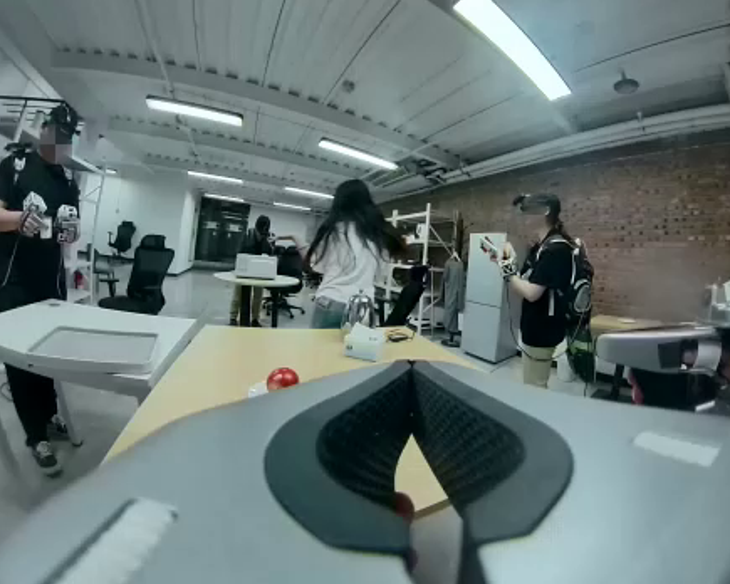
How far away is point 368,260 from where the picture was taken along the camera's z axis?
1.432 metres

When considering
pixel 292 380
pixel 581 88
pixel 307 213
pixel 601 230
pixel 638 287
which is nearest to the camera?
pixel 292 380

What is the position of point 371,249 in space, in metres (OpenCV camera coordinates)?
(0.036, -0.243, 1.435)

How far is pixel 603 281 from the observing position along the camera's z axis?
192.3 centimetres

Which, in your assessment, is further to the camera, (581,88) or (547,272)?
(581,88)

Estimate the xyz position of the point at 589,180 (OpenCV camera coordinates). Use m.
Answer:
(2.423, -1.116, 1.902)

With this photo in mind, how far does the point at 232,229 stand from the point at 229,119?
11.551 ft

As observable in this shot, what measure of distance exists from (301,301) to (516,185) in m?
4.340

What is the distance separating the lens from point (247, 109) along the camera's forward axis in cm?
263.9

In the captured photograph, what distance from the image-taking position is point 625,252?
1.689 m

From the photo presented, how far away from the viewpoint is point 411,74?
174.0cm

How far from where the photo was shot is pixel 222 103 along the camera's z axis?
7.920ft

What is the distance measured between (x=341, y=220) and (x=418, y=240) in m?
2.485

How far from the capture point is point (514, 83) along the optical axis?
60.24 inches

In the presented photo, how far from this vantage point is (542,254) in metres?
1.085

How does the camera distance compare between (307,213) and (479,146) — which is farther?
(307,213)

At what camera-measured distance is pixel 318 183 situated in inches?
210.01

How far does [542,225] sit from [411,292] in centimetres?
111.6

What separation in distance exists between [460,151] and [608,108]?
2.094m

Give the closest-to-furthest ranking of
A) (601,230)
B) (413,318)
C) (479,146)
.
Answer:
(601,230), (479,146), (413,318)

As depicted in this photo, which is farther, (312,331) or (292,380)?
(312,331)

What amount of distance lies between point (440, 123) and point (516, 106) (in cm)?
93.8

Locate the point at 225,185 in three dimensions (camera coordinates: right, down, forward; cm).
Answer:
(-310.6, -217.4, 495.0)
